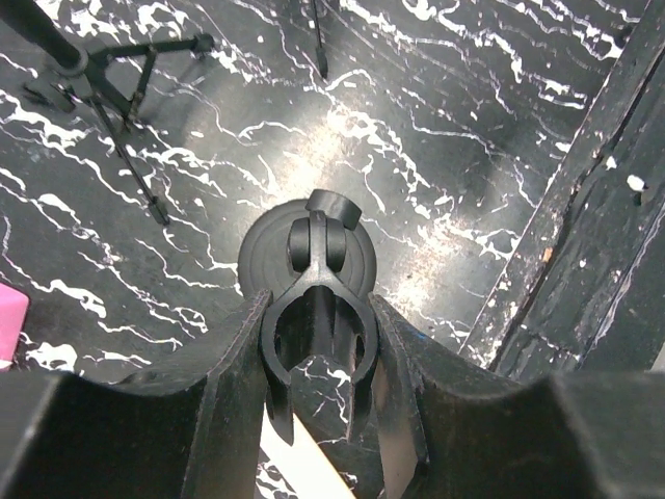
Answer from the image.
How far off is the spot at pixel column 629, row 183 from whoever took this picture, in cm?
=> 36.9 centimeters
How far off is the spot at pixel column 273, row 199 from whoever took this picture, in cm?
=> 35.0 centimeters
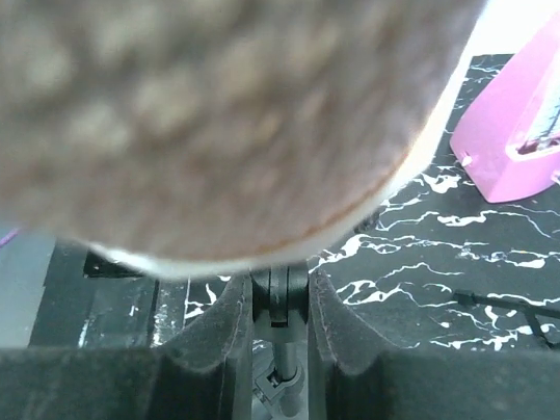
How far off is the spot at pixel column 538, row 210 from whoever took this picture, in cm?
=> 45.2 centimeters
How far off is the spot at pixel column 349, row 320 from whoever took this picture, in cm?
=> 9.4 centimeters
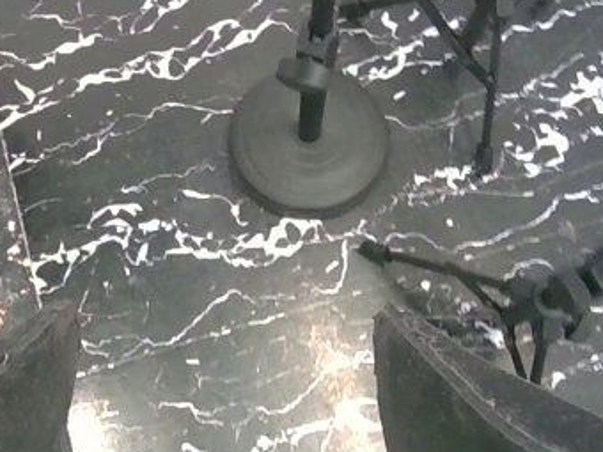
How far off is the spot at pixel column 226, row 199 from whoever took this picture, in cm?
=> 49.3 centimeters
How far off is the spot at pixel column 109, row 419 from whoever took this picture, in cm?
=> 44.5 centimeters
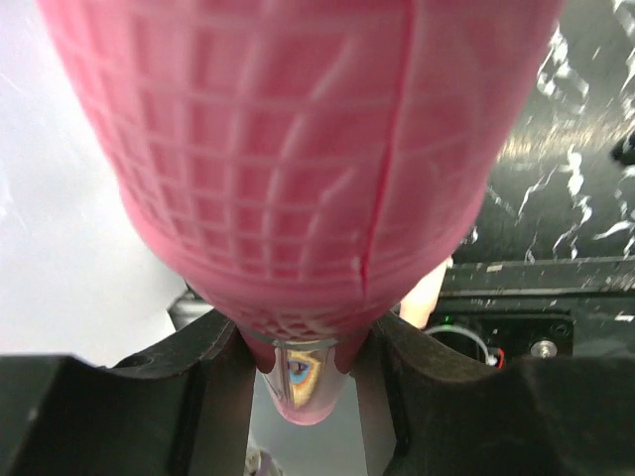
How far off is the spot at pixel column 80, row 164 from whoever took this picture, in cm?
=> 35.3 centimeters
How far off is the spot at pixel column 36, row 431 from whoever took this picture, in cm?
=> 3.1 centimeters
